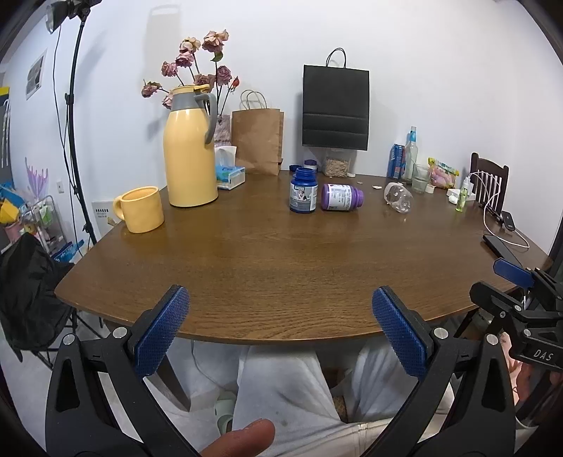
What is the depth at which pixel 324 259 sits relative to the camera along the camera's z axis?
34.1cm

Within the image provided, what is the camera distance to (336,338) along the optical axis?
21.1cm

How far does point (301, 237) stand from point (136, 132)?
3.142ft

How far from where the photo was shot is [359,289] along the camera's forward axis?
0.278m

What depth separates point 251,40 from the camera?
25.67 inches

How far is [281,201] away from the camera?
0.563 metres

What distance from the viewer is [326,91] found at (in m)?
0.664

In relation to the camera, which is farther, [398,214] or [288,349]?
[398,214]

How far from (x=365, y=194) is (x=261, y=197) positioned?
33.0 centimetres

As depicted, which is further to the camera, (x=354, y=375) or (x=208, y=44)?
(x=208, y=44)

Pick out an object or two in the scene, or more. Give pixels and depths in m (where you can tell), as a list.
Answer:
- clear glass cup [398,202]
- yellow mug [141,209]: 0.375 m
- blue bottle [303,192]: 0.476 m
- brown table [282,267]: 0.321 m
- purple bottle [341,198]: 0.487 m

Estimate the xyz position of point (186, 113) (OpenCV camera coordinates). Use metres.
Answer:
(-0.218, -0.259, 0.427)

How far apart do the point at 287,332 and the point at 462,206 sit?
2.458 ft

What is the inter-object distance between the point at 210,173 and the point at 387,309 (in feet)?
1.704

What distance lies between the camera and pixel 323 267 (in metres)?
0.324

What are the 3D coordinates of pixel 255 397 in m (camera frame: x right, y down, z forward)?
(-0.035, 0.262, 0.248)

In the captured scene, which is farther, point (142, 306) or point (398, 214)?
point (398, 214)
